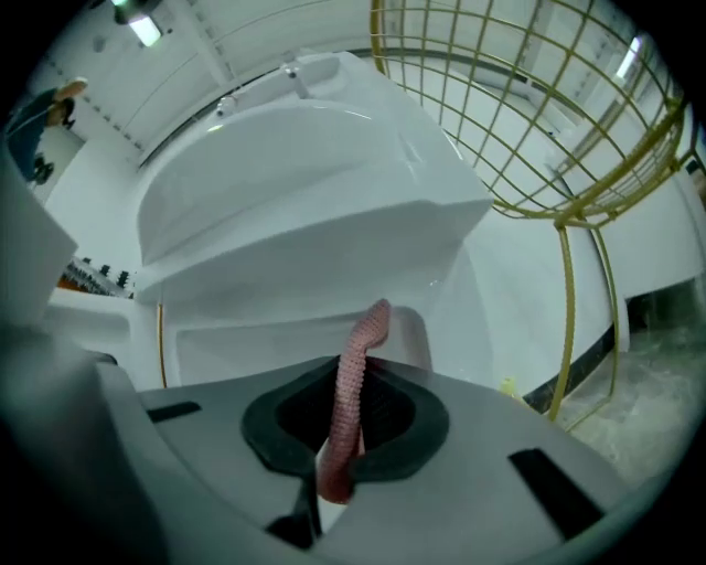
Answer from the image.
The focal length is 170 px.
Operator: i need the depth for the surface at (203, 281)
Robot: It's roughly 0.085 m from the lens.
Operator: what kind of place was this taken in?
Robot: It's an indoor space with white walls, a white ceiling and bright overhead lights.
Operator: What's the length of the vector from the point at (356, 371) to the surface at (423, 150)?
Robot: That's roughly 0.113 m.
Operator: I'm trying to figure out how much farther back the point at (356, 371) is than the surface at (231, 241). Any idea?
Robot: It's 0.020 m farther away.
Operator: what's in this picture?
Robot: A fisheye view of a long pink textured object sticking up at a dark-rimmed opening on the gripper, with a large glossy white basin-like fixture behind it, a yellow wire basket at the upper right and a person at the left edge.
